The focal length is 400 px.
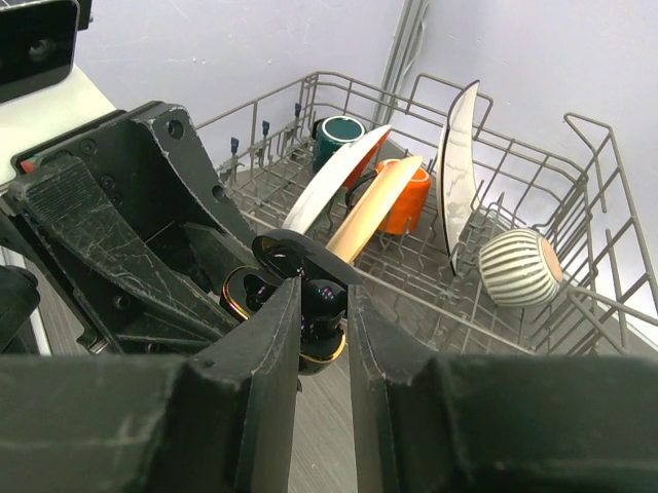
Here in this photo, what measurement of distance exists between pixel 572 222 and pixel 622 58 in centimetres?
23.4

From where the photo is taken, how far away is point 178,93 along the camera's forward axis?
0.620 meters

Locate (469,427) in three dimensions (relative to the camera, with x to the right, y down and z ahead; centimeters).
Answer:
(1.1, 1.5, 3.3)

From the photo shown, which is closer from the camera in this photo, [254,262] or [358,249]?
[254,262]

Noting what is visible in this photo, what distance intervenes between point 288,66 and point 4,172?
63.6 centimetres

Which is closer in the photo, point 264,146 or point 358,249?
point 358,249

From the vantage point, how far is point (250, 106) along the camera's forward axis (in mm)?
705

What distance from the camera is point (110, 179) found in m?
0.157

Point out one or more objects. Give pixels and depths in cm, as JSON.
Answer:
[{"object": "case", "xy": [234, 298], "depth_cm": 15.9}]

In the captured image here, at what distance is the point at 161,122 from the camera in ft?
0.522

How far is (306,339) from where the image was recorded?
0.500 ft

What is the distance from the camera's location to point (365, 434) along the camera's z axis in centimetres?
7.9

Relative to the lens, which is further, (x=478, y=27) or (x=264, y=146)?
(x=478, y=27)

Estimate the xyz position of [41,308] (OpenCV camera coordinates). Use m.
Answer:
(-0.326, 0.071, 0.450)

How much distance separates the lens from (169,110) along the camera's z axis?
0.162 meters

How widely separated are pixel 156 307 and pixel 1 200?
62 millimetres

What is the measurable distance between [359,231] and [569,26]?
492 mm

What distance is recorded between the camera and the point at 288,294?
12.8 centimetres
